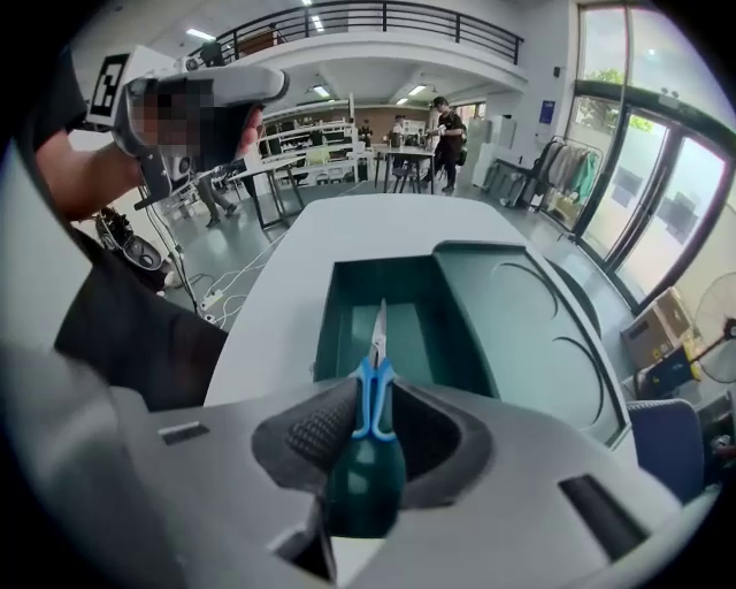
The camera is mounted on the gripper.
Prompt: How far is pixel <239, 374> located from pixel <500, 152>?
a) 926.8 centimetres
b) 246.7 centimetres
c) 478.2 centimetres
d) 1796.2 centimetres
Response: c

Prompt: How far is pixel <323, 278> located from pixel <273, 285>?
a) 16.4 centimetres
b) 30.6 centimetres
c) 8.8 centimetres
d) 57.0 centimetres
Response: c

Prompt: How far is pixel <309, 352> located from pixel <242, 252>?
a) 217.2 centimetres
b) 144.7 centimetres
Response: a

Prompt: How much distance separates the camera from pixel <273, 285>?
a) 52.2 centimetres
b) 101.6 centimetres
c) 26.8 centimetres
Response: c

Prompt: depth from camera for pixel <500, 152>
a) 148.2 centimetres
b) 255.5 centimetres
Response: b

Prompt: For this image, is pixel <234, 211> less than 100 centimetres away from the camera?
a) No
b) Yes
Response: a

